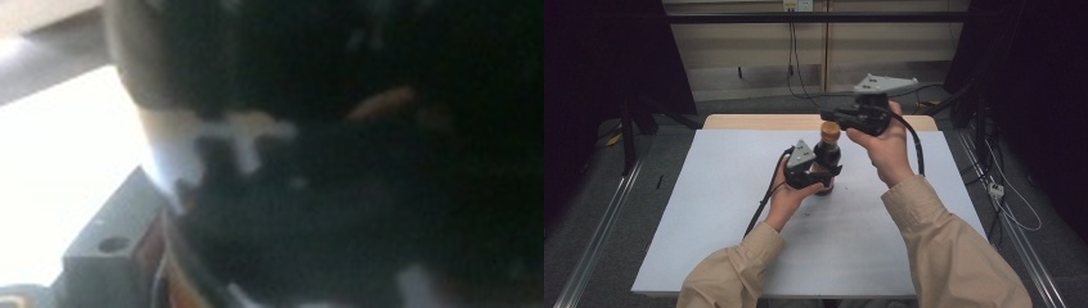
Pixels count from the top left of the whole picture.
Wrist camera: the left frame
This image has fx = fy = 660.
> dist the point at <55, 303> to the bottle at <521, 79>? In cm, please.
5.6 centimeters
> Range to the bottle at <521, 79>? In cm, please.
4.4 centimeters
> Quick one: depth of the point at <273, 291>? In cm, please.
6.2 centimeters
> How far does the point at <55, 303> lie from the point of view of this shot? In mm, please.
76 millimeters
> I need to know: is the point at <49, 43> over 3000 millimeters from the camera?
No
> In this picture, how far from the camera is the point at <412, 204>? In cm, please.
5.0 centimeters
